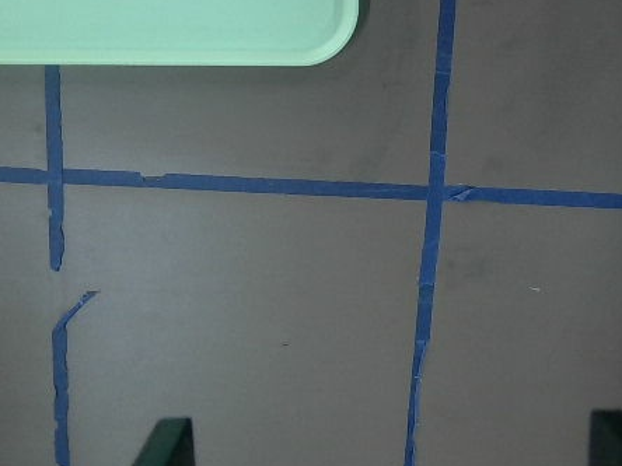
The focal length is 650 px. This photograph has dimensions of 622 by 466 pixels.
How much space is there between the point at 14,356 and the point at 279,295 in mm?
186

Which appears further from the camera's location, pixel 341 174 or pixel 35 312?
pixel 35 312

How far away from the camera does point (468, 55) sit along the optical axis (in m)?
0.394

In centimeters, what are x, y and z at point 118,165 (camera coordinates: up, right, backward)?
(4.3, -12.3, -42.0)

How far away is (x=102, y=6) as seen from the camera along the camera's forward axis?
1.290ft

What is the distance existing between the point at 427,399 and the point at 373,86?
0.218 metres

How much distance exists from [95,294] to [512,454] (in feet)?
1.012

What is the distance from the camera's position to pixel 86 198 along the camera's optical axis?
1.397 feet

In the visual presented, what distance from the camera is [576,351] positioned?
44.3 cm

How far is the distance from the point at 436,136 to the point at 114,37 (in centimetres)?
20.9

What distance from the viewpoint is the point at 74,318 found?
1.468 feet

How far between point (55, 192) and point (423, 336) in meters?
0.260

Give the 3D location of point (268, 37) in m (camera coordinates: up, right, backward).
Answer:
(0.120, -0.026, -0.395)

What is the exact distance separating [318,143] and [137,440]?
9.65 inches

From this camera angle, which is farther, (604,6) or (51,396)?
(51,396)

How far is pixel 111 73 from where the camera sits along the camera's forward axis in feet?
1.328

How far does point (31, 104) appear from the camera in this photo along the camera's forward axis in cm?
41.1

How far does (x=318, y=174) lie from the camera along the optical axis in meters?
0.417

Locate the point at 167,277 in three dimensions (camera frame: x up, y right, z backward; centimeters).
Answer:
(-2.9, -9.5, -43.8)

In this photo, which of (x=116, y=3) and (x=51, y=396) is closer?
(x=116, y=3)

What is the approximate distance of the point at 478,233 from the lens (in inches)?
16.67
